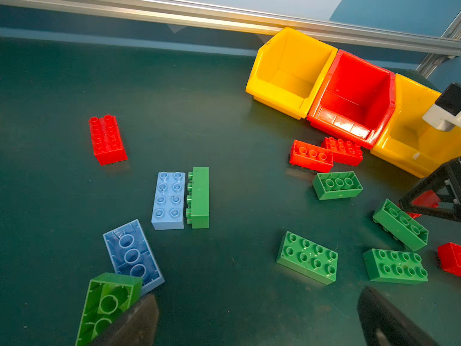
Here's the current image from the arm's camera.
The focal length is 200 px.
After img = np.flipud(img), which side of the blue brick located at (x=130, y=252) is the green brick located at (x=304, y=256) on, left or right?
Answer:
Right.
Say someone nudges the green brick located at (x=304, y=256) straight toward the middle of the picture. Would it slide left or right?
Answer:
Left.
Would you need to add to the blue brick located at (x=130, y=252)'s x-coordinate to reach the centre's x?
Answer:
Yes.
